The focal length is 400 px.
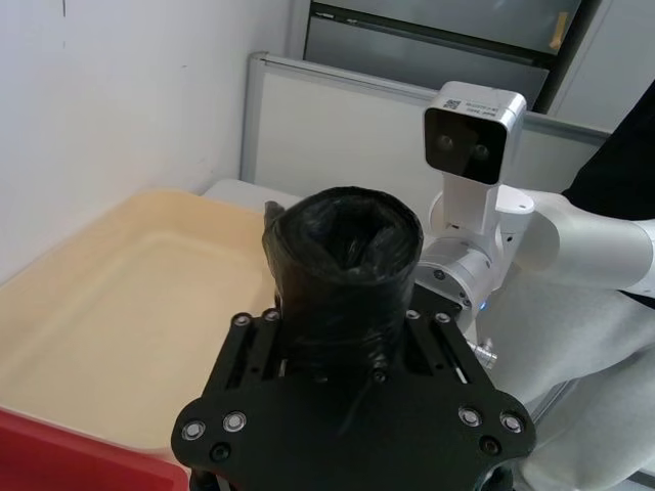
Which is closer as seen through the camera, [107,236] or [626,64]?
[107,236]

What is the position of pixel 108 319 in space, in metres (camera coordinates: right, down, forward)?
(-0.268, 0.090, 0.492)

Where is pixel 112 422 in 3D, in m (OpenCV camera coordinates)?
(-0.212, 0.175, 0.395)

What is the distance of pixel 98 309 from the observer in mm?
501

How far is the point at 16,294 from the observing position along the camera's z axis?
16.40 inches

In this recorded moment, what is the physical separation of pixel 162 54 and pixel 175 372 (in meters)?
0.38

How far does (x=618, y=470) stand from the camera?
0.73 meters

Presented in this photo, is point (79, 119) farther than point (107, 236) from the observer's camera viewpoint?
No

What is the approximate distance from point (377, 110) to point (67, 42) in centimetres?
43.9

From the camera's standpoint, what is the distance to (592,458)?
2.523 ft

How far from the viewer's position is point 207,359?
18.78 inches

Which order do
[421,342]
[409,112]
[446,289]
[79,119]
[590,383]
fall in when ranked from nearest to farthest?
[421,342] → [446,289] → [79,119] → [409,112] → [590,383]

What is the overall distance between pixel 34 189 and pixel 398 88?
50.8 centimetres

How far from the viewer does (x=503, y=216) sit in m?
0.29

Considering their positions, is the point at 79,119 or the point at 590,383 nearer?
the point at 79,119

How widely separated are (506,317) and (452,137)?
610 millimetres

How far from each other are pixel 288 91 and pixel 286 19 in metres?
0.17

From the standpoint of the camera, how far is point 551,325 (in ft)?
2.14

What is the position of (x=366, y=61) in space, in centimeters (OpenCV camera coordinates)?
(7.9, -36.1, 78.3)

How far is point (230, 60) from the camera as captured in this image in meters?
0.62

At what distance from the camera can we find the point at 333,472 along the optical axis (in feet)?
0.31

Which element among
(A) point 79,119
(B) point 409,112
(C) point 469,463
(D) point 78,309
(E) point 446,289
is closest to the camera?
(C) point 469,463

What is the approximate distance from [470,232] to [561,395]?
0.69m
